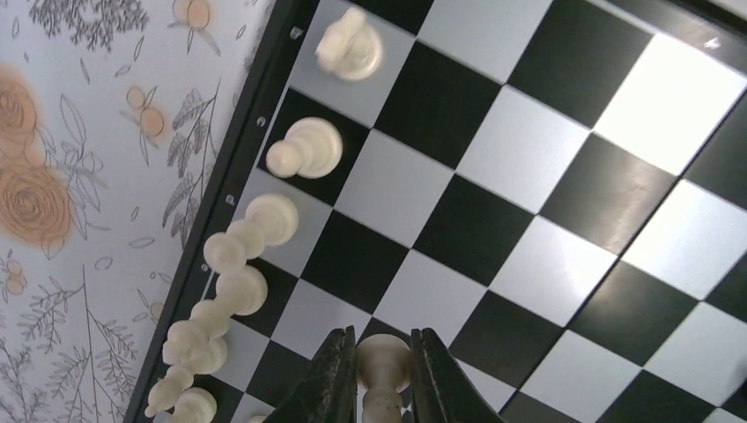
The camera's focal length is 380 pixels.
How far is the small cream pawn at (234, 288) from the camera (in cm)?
13.7
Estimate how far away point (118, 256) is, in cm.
17.6
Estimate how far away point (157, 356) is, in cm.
16.6
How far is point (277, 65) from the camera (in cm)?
12.8
